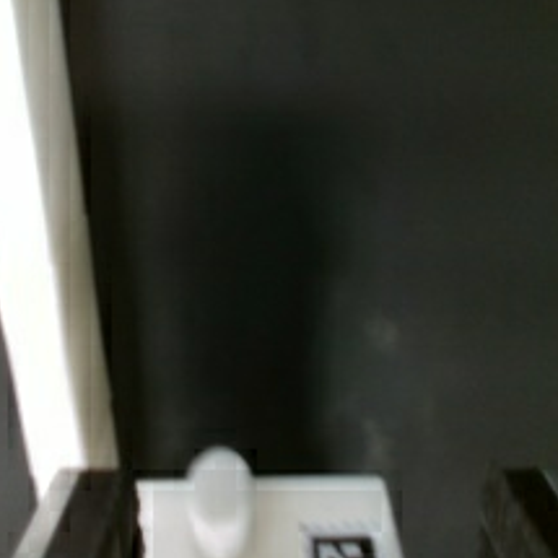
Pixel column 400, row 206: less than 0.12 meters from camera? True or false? false
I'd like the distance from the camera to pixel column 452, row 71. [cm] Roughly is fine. 16 centimeters
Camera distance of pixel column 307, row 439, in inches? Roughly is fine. 8 inches
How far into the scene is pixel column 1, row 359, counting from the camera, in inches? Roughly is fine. 7 inches
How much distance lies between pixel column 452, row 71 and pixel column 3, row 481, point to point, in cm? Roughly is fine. 23 centimeters
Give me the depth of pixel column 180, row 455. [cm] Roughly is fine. 20 centimeters
